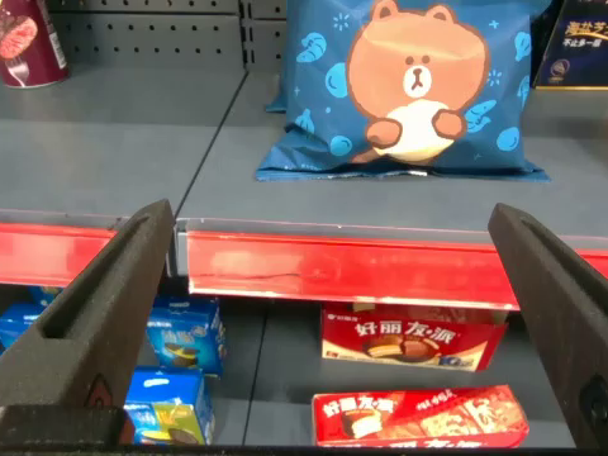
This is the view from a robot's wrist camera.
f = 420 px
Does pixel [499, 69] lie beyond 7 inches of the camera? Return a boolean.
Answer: true
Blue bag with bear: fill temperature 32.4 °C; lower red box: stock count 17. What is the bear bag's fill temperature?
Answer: The bear bag's fill temperature is 32.4 °C.
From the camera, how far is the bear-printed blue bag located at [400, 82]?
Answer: The camera is 10.3 inches from the bear-printed blue bag located at [400, 82].
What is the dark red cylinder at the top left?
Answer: It is a can with a picture of food on it.
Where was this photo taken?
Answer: It shows grey shelves of packaged goods, like those in a store.
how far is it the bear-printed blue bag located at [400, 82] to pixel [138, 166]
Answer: It comes to 8.0 inches.
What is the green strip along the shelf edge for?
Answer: The strip along the shelf edge is red, not green, and it looks like a holder for price labels.
